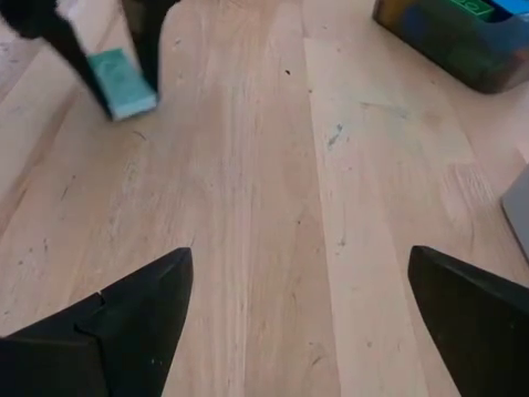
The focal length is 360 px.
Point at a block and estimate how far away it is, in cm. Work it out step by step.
Location: (122, 84)
Endpoints: (102, 89), (141, 73)
Apparent size = √((141 − 102)² + (89 − 73)²) = 42 px
True size ≈ 2.9 cm
Depth = focal length × true size / apparent size = 360 × 2.9 / 42 = 24.9 cm
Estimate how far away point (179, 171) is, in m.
0.24
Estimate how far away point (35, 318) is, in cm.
17.5
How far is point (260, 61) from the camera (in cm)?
33.9
